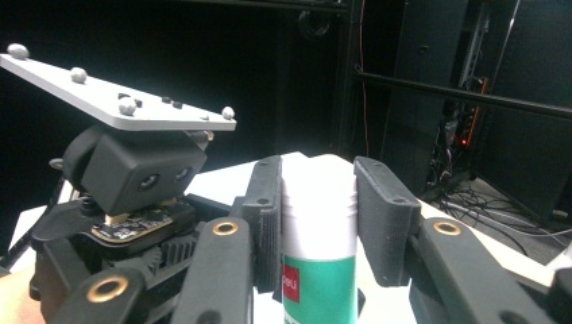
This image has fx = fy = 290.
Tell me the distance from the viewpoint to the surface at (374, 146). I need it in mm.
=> Depth: 1583 mm.
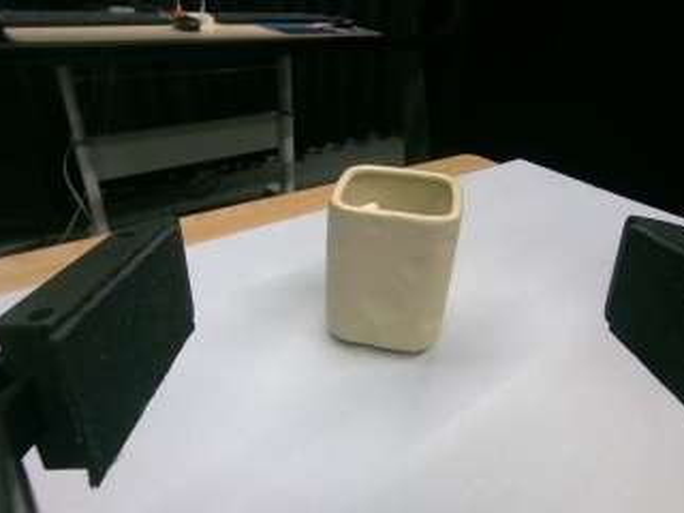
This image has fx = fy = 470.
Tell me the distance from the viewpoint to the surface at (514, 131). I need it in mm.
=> Depth: 1253 mm.
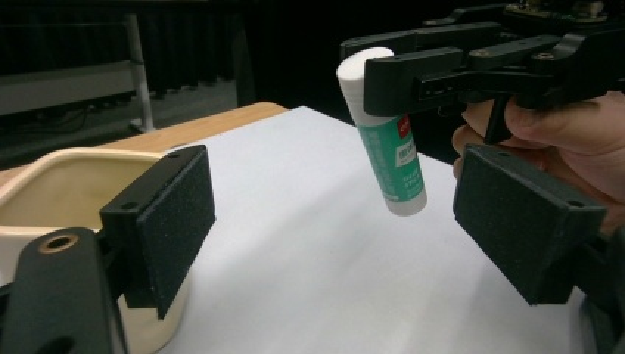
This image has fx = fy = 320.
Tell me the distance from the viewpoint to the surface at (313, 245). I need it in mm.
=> Depth: 308 mm.
